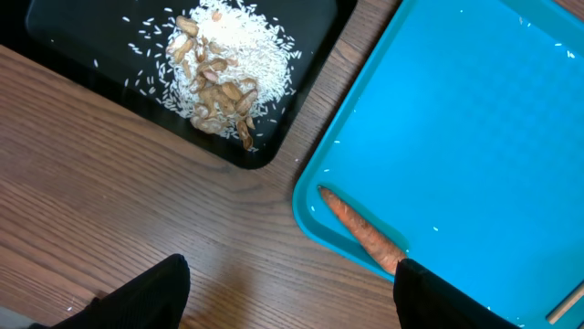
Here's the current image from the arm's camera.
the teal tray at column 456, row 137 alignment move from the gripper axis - right 0.166 m / down 0.034 m
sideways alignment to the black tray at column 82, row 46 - left 0.195 m
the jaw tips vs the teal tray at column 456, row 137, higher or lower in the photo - lower
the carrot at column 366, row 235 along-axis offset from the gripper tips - 0.163 m
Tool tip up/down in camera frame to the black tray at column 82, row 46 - up
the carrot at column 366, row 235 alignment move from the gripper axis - right 0.073 m / down 0.120 m
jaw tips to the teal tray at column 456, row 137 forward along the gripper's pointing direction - 0.210 m
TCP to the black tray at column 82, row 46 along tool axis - 0.221 m
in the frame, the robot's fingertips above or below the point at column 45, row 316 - above
